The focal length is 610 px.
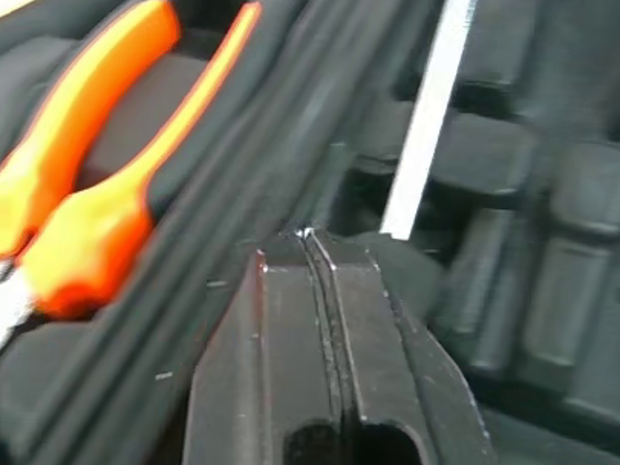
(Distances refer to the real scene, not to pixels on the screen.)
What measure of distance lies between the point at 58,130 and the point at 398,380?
0.10 metres

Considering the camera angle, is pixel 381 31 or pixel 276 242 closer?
pixel 276 242

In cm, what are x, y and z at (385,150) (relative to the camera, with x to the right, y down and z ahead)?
(1.5, -1.7, 12.6)

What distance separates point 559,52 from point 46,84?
4.91 inches

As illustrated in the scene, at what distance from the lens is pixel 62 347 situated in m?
0.10

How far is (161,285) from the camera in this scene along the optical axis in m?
0.10

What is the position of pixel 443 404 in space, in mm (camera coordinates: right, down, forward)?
(14, 18, 64)

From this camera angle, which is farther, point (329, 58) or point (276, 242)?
point (329, 58)

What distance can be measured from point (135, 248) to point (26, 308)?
0.074 feet

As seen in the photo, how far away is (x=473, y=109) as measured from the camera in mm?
146

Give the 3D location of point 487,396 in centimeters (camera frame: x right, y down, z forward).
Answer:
(3.0, 2.8, 10.6)

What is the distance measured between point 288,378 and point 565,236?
7.1 cm

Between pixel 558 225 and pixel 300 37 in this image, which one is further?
pixel 300 37

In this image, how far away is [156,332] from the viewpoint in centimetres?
9.9

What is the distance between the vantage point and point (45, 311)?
0.11m

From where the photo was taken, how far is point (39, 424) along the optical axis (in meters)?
0.09

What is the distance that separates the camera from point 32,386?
9.7cm

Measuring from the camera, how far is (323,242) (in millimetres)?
94

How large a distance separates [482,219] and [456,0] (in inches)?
2.78

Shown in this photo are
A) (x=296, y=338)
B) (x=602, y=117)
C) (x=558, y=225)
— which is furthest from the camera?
(x=602, y=117)

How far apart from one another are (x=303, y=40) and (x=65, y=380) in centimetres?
9.0

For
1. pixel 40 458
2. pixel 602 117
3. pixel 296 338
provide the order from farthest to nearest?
pixel 602 117 > pixel 40 458 > pixel 296 338

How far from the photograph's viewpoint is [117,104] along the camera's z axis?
144 millimetres
